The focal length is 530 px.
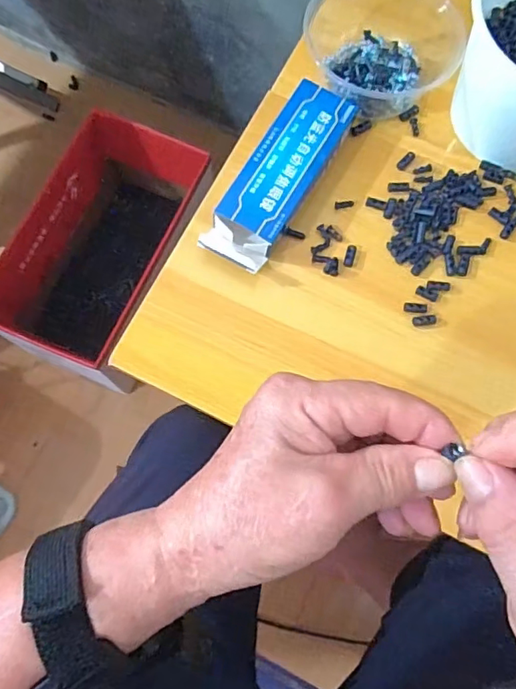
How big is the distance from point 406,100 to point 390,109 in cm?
1.6

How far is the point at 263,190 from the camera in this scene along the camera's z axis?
0.432 meters

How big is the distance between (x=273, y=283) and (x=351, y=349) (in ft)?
0.283

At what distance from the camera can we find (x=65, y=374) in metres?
0.944

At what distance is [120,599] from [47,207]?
751mm

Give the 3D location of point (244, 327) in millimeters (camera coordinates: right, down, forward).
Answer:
(-11, -14, 442)

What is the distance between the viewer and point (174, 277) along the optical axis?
443 millimetres

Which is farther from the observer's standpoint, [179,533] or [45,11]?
[45,11]

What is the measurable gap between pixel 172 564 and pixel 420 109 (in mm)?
451

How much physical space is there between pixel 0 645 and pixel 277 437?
13.2 cm

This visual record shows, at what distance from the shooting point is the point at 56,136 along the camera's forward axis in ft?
3.521

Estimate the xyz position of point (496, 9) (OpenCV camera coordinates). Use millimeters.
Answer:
(200, -281, 445)

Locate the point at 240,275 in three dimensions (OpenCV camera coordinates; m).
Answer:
(-0.015, -0.058, 0.450)

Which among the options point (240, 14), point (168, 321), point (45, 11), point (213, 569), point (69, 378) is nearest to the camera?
point (213, 569)

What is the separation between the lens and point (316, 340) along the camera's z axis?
438 millimetres

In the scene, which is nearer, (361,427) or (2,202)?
(361,427)

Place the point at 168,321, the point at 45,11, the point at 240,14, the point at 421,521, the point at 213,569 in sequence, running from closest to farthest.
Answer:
the point at 213,569, the point at 421,521, the point at 168,321, the point at 240,14, the point at 45,11

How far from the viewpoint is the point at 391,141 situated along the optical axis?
48.2cm

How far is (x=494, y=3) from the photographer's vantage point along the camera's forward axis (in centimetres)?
44.4

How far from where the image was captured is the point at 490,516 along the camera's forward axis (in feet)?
0.634

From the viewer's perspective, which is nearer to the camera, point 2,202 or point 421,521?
point 421,521

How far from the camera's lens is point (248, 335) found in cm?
44.0

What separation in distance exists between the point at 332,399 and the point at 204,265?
26.5 centimetres
